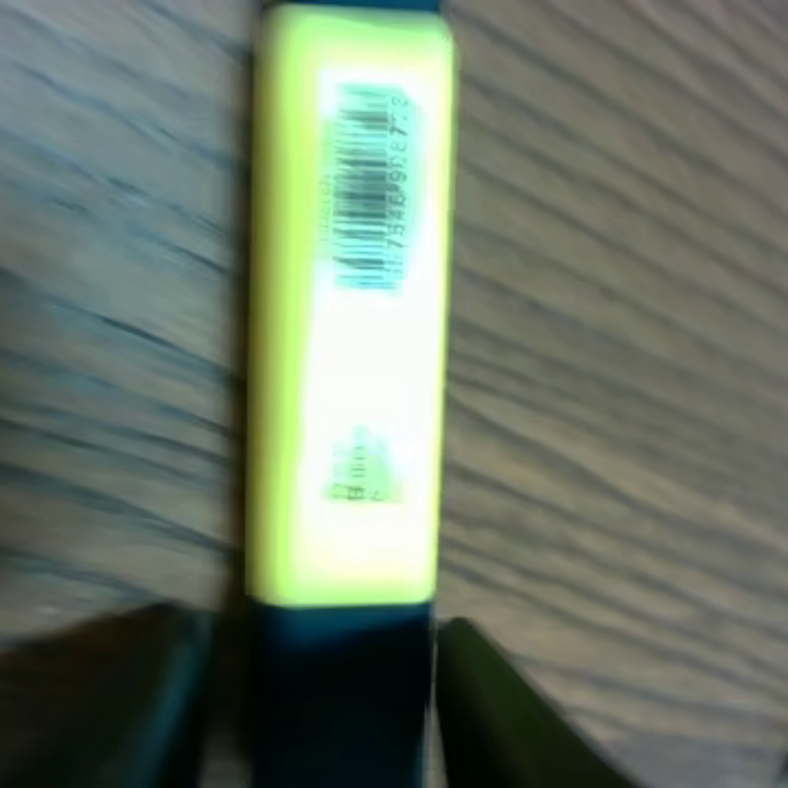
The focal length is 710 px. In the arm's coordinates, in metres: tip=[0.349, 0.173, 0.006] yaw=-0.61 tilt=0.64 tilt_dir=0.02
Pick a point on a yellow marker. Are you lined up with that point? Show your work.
Yellow marker: pixel (355, 95)
Where the gripper would land, going straight down: (324, 651)
Gap right in the picture ≈ 0.003 m
Gap up in the picture ≈ 0.071 m
Picture right, in the arm's axes = (cos(yaw), sin(yaw)) = (cos(-0.61), sin(-0.61)) = (0.820, -0.573)
Picture up, in the arm's axes = (-sin(yaw), cos(yaw)) = (0.573, 0.820)
Move = gap right × picture right + gap up × picture up = 0.003 × (0.820, -0.573) + 0.071 × (0.573, 0.820) = (0.043, 0.057) m
Goal = tip + move = (0.349, 0.173) + (0.043, 0.057) = (0.392, 0.230) m
Distance to move = √(0.043² + 0.057²) = 0.071 m
Lined up (within 0.02 m)? 0.071 ≥ 0.02, so no
